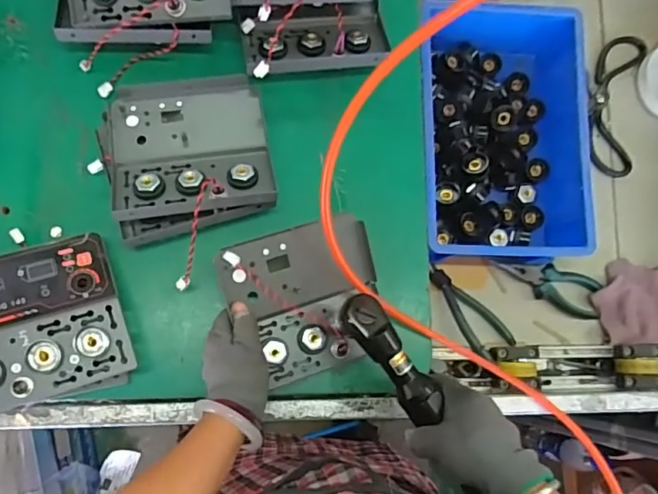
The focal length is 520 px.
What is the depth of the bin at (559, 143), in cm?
64.3
